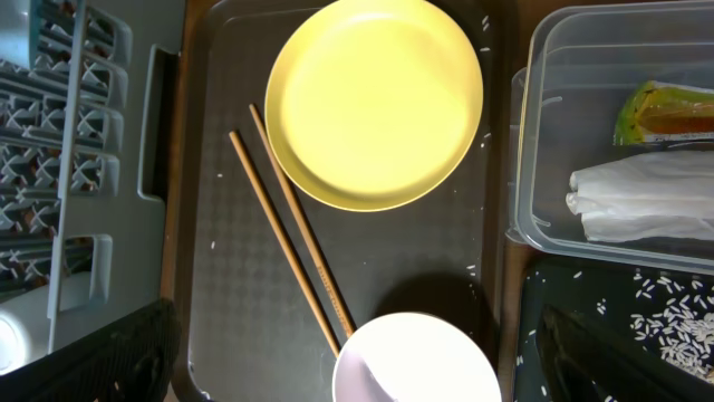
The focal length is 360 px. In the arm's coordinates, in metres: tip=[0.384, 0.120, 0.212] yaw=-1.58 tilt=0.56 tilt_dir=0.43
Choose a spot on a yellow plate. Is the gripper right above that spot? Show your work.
Yellow plate: pixel (375, 94)
Going straight down, the gripper lands at: (421, 259)
Error right in the image ≈ -0.038 m
Error up in the image ≈ 0.143 m
Image right, in the arm's axes = (cos(yaw), sin(yaw)) = (cos(-1.58), sin(-1.58)) = (-0.009, -1.000)
Image up, in the arm's axes = (-sin(yaw), cos(yaw)) = (1.000, -0.009)
Move = error right × image right + error up × image up = -0.038 × (-0.009, -1.000) + 0.143 × (1.000, -0.009) = (0.143, 0.037) m
New position = tip + move = (0.384, 0.120) + (0.143, 0.037) = (0.527, 0.157) m
Distance to move = √(0.143² + 0.037²) = 0.148 m
Lined up (within 0.02 m)? 0.148 ≥ 0.02, so no
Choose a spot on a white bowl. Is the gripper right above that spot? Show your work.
White bowl: pixel (409, 361)
Going straight down, the gripper lands at: (421, 259)
Error right in the image ≈ -0.010 m
Error up in the image ≈ -0.083 m
Image right, in the arm's axes = (cos(yaw), sin(yaw)) = (cos(-1.58), sin(-1.58)) = (-0.009, -1.000)
Image up, in the arm's axes = (-sin(yaw), cos(yaw)) = (1.000, -0.009)
Move = error right × image right + error up × image up = -0.010 × (-0.009, -1.000) + (-0.083) × (1.000, -0.009) = (-0.083, 0.011) m
New position = tip + move = (0.384, 0.120) + (-0.083, 0.011) = (0.301, 0.131) m
Distance to move = √((-0.083)² + 0.011²) = 0.084 m
Lined up (within 0.02 m)? 0.084 ≥ 0.02, so no
